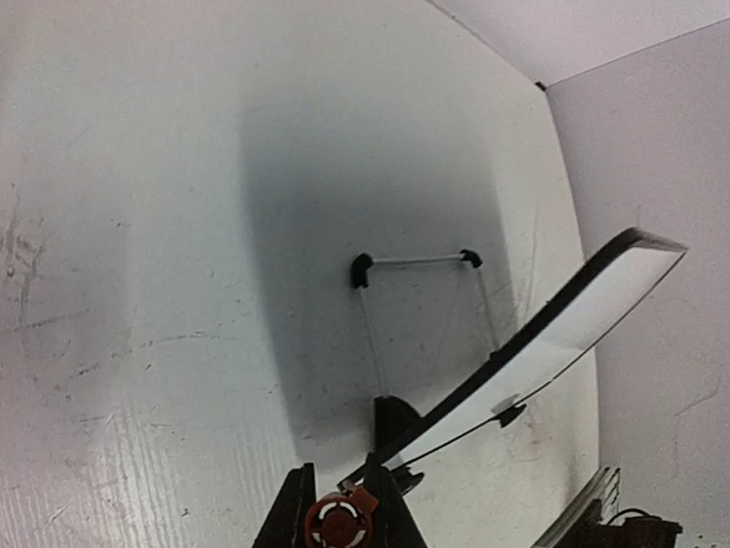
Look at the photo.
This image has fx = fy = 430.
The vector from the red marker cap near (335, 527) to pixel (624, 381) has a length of 29.4 inches.
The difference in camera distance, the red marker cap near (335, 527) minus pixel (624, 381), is -22.4 inches.
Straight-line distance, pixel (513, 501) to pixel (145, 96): 19.7 inches.
